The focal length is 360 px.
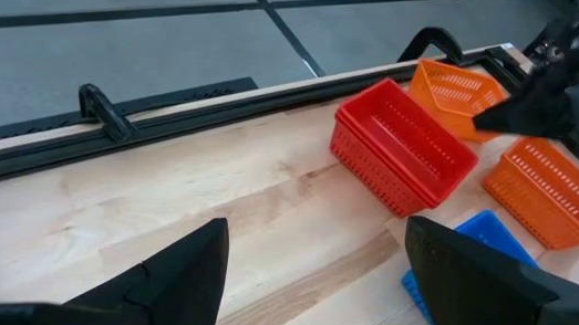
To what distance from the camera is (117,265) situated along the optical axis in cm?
30.2

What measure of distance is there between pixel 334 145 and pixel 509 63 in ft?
1.81

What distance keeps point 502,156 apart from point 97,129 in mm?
498

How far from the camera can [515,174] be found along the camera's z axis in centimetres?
48.1

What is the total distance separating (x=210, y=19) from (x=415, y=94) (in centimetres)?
167.5

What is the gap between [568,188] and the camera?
53.2 centimetres

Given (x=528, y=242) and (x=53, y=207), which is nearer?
(x=53, y=207)

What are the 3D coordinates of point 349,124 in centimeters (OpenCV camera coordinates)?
(6.7, -4.3, 40.8)

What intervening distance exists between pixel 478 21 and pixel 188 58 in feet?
8.73

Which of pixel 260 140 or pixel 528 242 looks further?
pixel 528 242

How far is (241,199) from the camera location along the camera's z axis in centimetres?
37.9

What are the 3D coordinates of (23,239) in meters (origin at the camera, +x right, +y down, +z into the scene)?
(-0.221, 0.064, 0.290)

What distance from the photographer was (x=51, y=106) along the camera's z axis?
1.33 meters

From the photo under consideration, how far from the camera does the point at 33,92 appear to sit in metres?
1.35

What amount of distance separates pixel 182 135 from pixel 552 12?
4988 millimetres

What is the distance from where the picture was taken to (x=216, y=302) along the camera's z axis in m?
0.09

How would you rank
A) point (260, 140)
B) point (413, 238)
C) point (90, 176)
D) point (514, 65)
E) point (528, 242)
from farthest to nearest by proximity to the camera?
point (514, 65) → point (528, 242) → point (260, 140) → point (90, 176) → point (413, 238)

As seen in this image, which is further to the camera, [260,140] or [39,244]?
[260,140]

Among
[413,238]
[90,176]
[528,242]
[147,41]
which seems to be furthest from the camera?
[147,41]

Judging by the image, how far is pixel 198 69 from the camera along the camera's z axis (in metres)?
1.70

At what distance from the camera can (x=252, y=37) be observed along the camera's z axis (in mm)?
1988

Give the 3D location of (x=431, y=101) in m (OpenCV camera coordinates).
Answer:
(0.206, -0.089, 0.527)

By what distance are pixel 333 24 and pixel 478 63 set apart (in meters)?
1.74
